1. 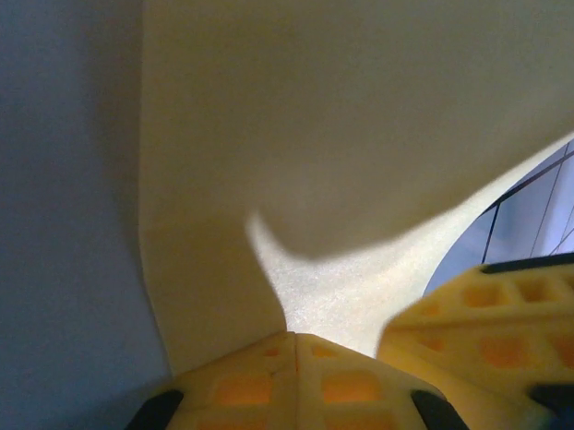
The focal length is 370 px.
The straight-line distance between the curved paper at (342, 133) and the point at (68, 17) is 2.0 in.
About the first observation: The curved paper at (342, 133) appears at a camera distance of 3.0 in.
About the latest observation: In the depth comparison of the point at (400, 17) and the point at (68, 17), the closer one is the point at (68, 17).
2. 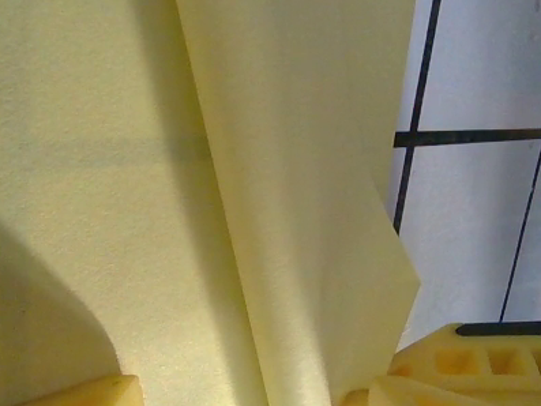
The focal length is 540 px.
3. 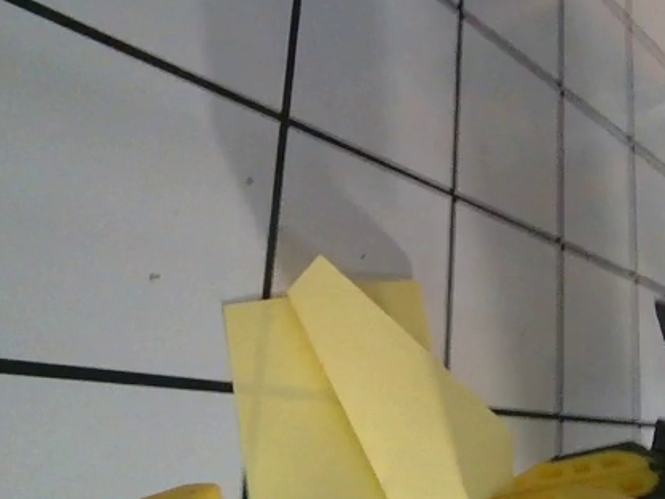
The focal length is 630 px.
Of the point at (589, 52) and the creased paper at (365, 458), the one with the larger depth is the point at (589, 52).
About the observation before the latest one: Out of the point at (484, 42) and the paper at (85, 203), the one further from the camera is the point at (484, 42).
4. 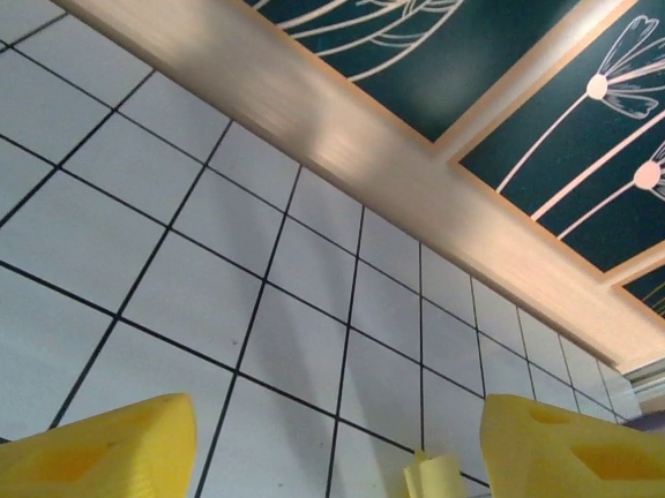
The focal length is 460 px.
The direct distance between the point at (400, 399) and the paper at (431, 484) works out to 3.2 in.
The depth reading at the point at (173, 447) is 3.3 in.
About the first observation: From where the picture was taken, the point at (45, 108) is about 1.7 in away.
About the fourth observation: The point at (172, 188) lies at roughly 16.9 in from the camera.
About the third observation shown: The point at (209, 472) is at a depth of 7.8 in.
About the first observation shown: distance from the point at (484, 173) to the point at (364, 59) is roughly 3.3 in
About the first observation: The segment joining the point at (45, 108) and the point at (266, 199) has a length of 1.5 in.
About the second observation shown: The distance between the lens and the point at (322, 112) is 3.8 in.
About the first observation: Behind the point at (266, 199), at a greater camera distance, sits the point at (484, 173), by 2.5 in.
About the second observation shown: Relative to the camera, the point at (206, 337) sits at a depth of 4.1 in.
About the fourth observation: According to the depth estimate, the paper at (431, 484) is 15.6 in from the camera.
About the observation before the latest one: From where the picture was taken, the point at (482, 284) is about 12.1 in away.
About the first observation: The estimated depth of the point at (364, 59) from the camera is 2.9 in.
